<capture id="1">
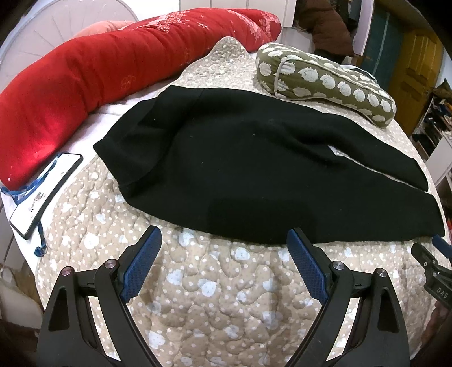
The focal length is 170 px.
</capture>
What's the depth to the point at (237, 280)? 12.3 cm
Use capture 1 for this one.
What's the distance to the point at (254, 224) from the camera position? 14.6 cm
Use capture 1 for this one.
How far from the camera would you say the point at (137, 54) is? 24.0 cm
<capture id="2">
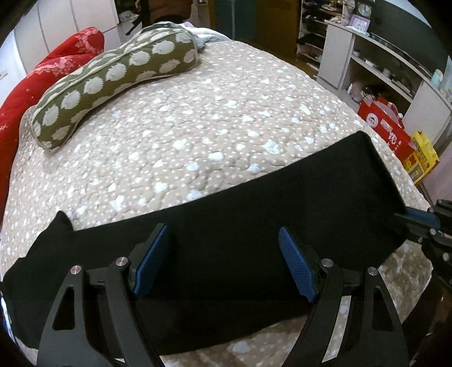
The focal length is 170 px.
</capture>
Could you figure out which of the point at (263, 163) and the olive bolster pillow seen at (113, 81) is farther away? the olive bolster pillow seen at (113, 81)
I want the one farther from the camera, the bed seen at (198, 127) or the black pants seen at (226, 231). the bed
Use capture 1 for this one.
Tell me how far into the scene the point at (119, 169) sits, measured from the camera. 14.2 cm
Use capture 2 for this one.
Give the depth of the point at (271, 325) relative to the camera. 9.6 cm
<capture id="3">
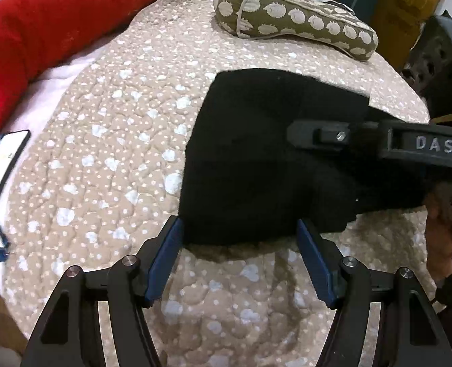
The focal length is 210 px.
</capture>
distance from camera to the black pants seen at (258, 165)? 13.1 cm
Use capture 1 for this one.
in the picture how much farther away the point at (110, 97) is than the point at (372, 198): 9.8 cm
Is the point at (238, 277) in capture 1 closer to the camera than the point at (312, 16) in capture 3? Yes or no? yes
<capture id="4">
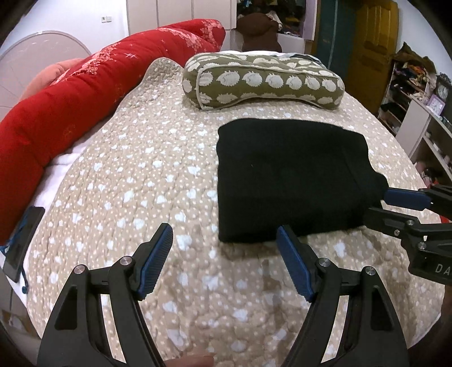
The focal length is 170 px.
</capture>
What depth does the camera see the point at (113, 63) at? 30.6 cm
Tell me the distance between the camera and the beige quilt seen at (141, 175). 22.6 cm
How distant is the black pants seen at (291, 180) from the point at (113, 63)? 49.5 cm
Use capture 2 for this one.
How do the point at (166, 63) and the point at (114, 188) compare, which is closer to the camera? the point at (114, 188)
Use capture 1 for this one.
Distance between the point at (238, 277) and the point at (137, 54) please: 39.7 cm
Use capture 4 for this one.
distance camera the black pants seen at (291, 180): 15.6 cm
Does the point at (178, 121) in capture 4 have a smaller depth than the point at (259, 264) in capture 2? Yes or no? no
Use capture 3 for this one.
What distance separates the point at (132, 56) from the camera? 24.7 cm
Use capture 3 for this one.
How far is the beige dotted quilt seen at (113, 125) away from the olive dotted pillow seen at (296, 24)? 38.2 cm
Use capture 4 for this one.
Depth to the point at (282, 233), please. 10.6 cm
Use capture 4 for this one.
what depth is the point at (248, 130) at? 19.8 cm
